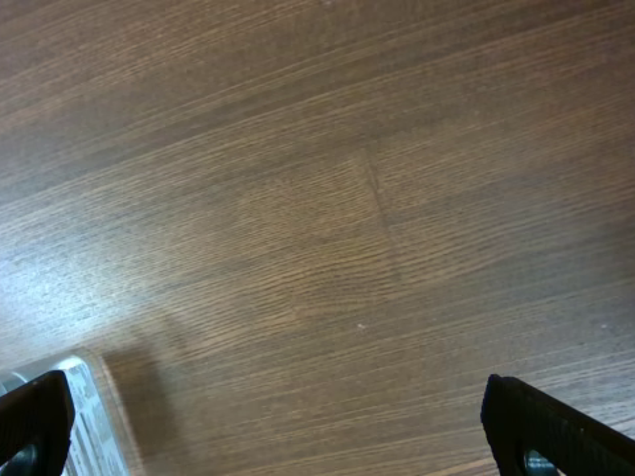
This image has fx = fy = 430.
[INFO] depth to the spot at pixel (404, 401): 29.3 centimetres
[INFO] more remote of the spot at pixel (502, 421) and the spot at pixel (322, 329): The spot at pixel (322, 329)
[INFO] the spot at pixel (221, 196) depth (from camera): 30.2 centimetres
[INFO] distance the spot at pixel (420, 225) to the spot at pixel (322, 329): 9.8 centimetres
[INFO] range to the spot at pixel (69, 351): 30.3 centimetres
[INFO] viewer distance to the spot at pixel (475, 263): 29.4 centimetres
